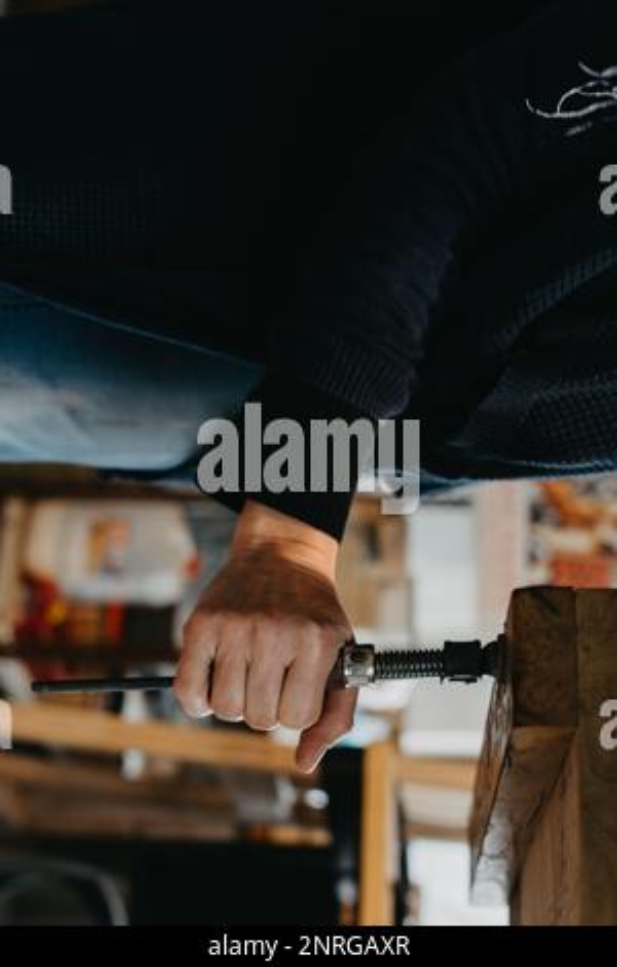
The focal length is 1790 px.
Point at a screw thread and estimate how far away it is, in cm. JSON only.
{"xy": [410, 665], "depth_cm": 132.4}
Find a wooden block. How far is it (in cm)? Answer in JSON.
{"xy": [525, 737], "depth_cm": 121.0}
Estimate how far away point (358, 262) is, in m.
1.469
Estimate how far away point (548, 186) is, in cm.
150.9
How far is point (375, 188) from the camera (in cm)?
150.0
